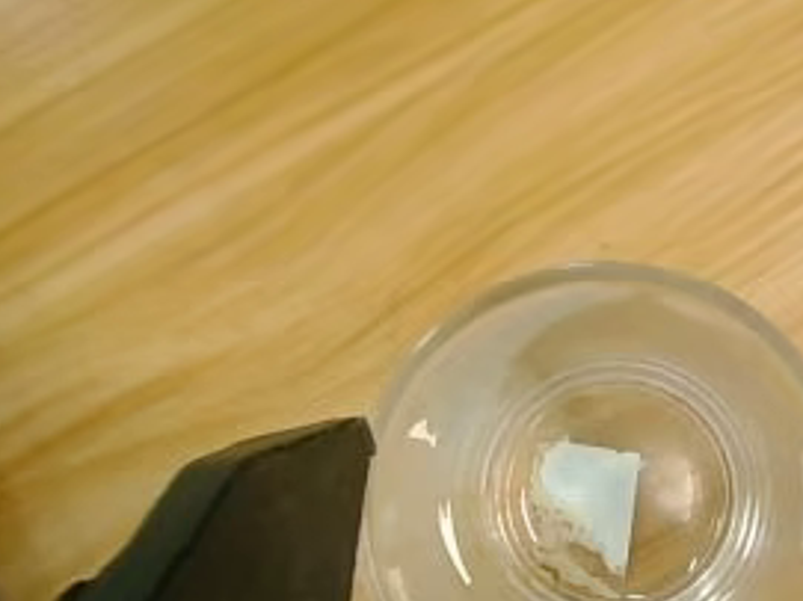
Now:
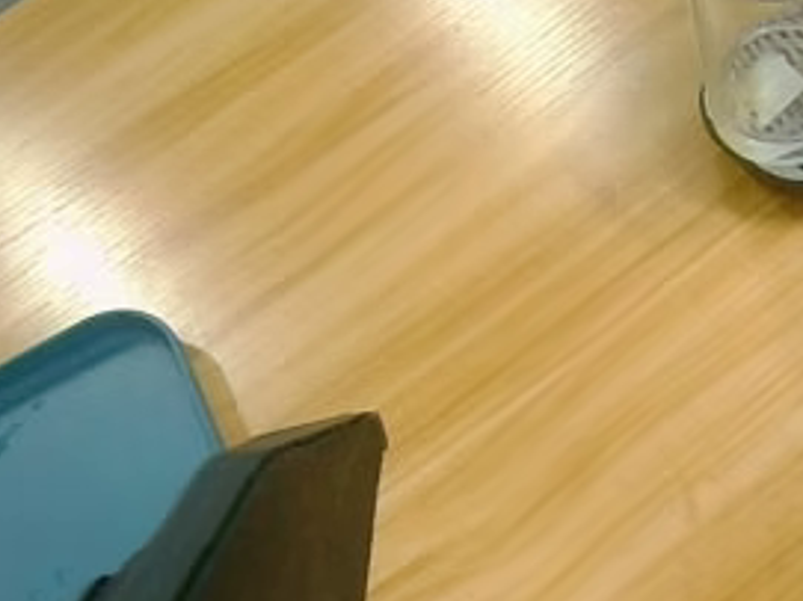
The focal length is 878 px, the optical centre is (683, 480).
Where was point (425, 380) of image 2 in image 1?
[178, 39]
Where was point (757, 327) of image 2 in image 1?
[793, 54]
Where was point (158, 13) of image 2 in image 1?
out of view
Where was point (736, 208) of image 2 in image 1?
out of view
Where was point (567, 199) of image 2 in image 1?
out of view
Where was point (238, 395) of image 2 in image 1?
out of view
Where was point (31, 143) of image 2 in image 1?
out of view
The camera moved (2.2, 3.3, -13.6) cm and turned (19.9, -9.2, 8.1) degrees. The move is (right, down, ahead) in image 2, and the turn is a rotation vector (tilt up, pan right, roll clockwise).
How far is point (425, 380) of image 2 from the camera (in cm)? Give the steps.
Same point in image 1: (178, 39)
Lens distortion: small
Without the rotation = (178, 39) rotated by (-19.9, 9.2, -8.1) degrees = (358, 446)
Shift in x = 358 - 425 = -67 px
Pixels from centre = 358 - 683 = -325 px
Depth = (focal length · move right - pixels from centre · move ahead) / shift = (878 · 2.2 - (-325) · (-13.6)) / (-67) = (1931.6 - 4420) / (-67) = -2488.4 / (-67) = 37.1 cm
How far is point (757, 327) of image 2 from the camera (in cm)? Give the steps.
Same point in image 1: (793, 54)
Lens distortion: small
Without the rotation = (793, 54) rotated by (-19.9, 9.2, -8.1) degrees = (886, 362)
Shift in x = 886 - 757 = 129 px
Pixels from centre = 886 - 683 = 203 px
Depth = (focal length · move right - pixels from centre · move ahead) / shift = (878 · 2.2 - 203 · (-13.6)) / 129 = (1931.6 - (-2760.8)) / 129 = 4692.4 / 129 = 36.4 cm
